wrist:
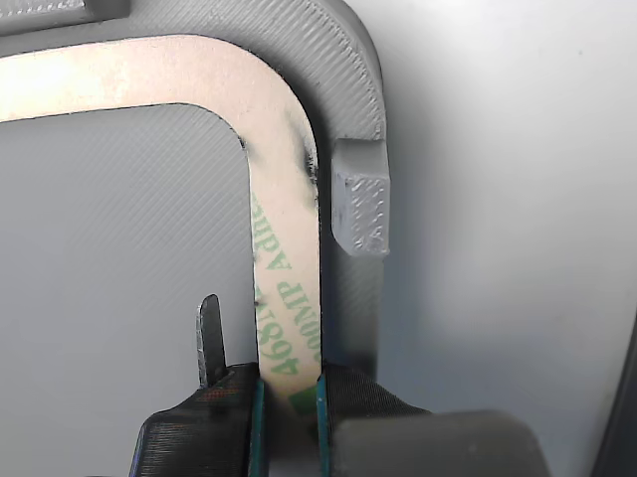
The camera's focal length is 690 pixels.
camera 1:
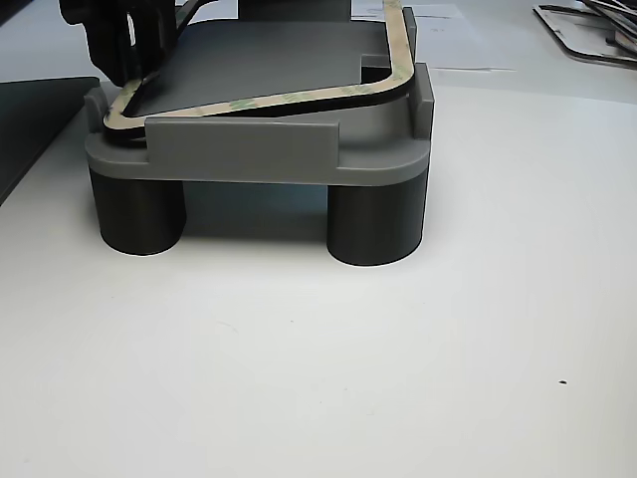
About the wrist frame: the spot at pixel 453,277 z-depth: 7.0in
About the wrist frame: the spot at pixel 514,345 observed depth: 7.3in
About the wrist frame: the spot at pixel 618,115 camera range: 6.2in
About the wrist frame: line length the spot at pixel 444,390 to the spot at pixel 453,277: 1.4in
